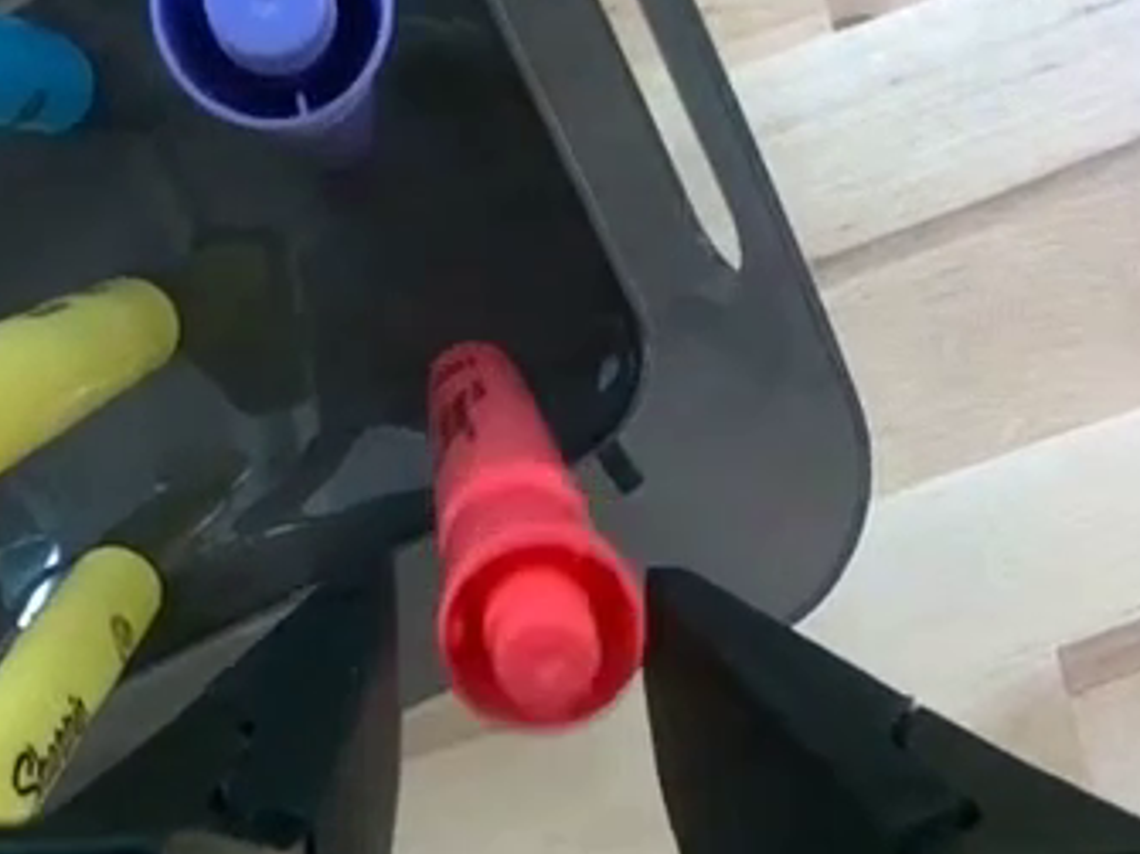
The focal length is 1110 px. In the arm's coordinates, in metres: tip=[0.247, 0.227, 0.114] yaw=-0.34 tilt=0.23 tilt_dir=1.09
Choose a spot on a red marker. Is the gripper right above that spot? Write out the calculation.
Red marker: at (522, 542)
Spot straight below the gripper: (537, 610)
Error right in the image ≈ -0.003 m
Error up in the image ≈ 0.009 m
Image right, in the arm's axes = (cos(yaw), sin(yaw)) = (cos(-0.34), sin(-0.34)) = (0.943, -0.333)
Image up, in the arm's axes = (-sin(yaw), cos(yaw)) = (0.333, 0.943)
Move = error right × image right + error up × image up = -0.003 × (0.943, -0.333) + 0.009 × (0.333, 0.943) = (0.000, 0.009) m
New position = tip + move = (0.247, 0.227) + (0.000, 0.009) = (0.247, 0.236) m
Length of the move = √(0.000² + 0.009²) = 0.009 m
Lined up (within 0.02 m)? 0.009 < 0.02, so yes
